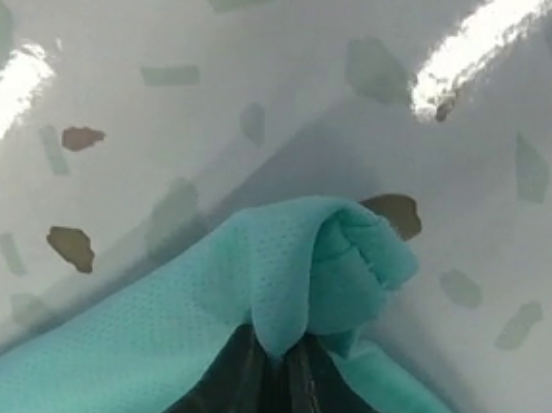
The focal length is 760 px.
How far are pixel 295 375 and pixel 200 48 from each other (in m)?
0.063

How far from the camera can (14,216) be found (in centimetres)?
16.1

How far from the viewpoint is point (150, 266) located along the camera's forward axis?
0.540ft

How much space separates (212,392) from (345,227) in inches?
2.18

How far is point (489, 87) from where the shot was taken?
0.470ft

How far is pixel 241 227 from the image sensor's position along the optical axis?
0.148 metres

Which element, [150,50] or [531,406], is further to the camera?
[531,406]

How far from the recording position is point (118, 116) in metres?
0.150

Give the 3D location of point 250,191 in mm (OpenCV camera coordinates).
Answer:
(-5, -3, 155)

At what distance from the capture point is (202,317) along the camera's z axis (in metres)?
0.157

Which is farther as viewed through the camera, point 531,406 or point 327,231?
point 531,406

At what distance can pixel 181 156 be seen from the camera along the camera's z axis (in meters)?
0.153

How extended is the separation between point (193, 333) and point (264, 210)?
0.033m

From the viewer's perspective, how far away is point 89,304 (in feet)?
0.557

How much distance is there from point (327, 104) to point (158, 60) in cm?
3.3

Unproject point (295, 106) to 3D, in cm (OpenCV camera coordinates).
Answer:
(0.4, -1.9, 14.7)

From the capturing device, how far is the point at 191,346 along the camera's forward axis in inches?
6.40

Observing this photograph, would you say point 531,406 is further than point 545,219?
Yes

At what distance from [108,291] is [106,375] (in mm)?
19

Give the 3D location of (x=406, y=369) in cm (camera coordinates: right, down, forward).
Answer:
(3.0, 3.8, 17.3)

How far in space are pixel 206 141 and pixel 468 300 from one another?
0.217ft
